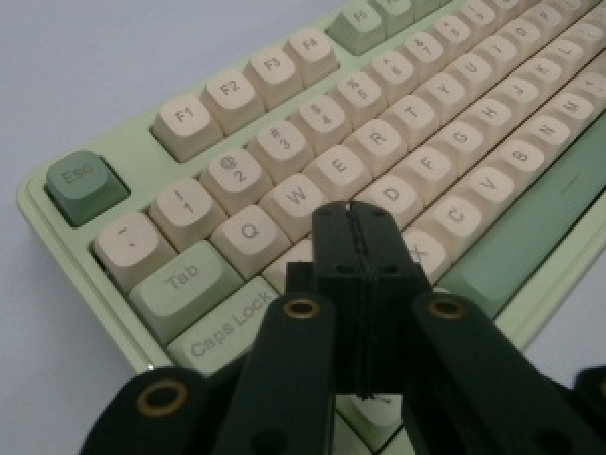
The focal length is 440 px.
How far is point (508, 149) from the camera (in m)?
0.154
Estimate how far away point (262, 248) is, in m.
0.127
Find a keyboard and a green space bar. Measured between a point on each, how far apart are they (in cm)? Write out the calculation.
Keyboard: pixel (488, 101), depth ≈ 16.6 cm
Green space bar: pixel (498, 262), depth ≈ 13.1 cm
Difference across the image ≈ 5.9 cm
Depth difference = 16.6 - 13.1 = 3.5 cm
Total distance = sqrt(difference across the image^2 + depth difference^2) = sqrt(5.9^2 + 3.5^2) = 6.9 cm
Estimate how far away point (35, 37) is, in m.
0.221
